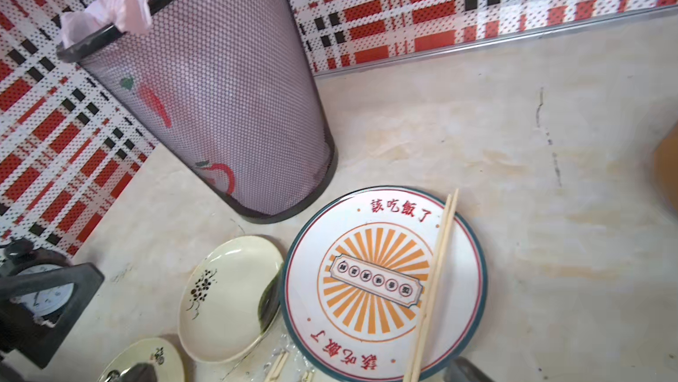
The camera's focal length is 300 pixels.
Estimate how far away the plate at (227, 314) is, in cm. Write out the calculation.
Real size ~ 14.7 cm
Edge pixels: (224, 361), (235, 238)
Apparent size = sqrt((235 - 224)**2 + (361 - 238)**2) = 123 px
Distance = focal length * real size / apparent size = 300 * 14.7 / 123 = 35.9 cm
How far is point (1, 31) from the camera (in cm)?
53.4
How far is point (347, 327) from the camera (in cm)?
29.6
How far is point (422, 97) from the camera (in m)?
0.446
